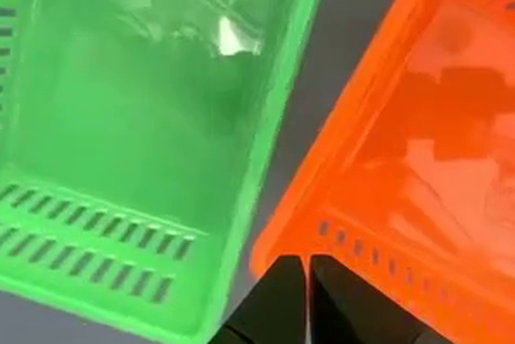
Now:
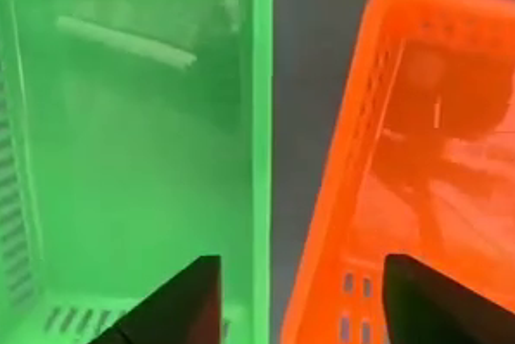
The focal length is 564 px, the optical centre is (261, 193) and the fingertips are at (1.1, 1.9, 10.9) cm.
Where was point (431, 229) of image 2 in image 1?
[413, 203]
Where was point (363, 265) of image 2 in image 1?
[341, 218]
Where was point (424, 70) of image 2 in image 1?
[455, 36]
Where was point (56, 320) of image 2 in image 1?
[10, 195]
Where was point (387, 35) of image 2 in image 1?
out of view
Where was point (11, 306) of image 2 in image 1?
out of view
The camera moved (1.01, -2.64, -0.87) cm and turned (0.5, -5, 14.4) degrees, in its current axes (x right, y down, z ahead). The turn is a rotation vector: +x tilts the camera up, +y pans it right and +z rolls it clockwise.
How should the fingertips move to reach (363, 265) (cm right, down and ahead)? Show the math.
In image 1: (341, 218)
Lens distortion: small
With the camera's turn undone = (341, 218) rotated by (-0.5, 5, -14.4) degrees = (396, 196)
Parallax in y = 196 - 265 = -69 px
Pixels from centre = 196 - 193 = 3 px
Depth = (focal length * move down - pixels from centre * move ahead) / parallax = (564 * (-2.64) - 3 * (-0.87)) / (-69) = (-1488.96 - (-2.61)) / (-69) = -1486.35 / (-69) = 21.5 cm
Right of the camera = (x - centre x) * depth / focal length = (363 - 261) * 21.5 / 564 = 3.9 cm
Down from the camera = (y - centre y) * depth / focal length = (265 - 193) * 21.5 / 564 = 2.7 cm
From the fingertips = (right, down, depth) - fingertips = (3.9, 2.7, 21.5) - (1.1, 1.9, 10.9) = (2.8, 0.8, 10.6) cm
Between the fingers? no
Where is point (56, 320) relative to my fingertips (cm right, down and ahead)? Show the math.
In image 1: (10, 195)
Lens distortion: small
With the camera's turn undone = (10, 195) rotated by (-0.5, 5, -14.4) degrees = (75, 254)
Parallax in y = 254 - 320 = -66 px
Pixels from centre = 254 - 193 = 61 px
Depth = (focal length * move down - pixels from centre * move ahead) / parallax = (564 * (-2.64) - 61 * (-0.87)) / (-66) = (-1488.96 - (-53.07)) / (-66) = -1435.89 / (-66) = 21.8 cm
Right of the camera = (x - centre x) * depth / focal length = (56 - 261) * 21.8 / 564 = -7.9 cm
Down from the camera = (y - centre y) * depth / focal length = (320 - 193) * 21.8 / 564 = 4.9 cm
From the fingertips = (right, down, depth) - fingertips = (-7.9, 4.9, 21.8) - (1.1, 1.9, 10.9) = (-9.0, 3.0, 10.9) cm
Between the fingers? no
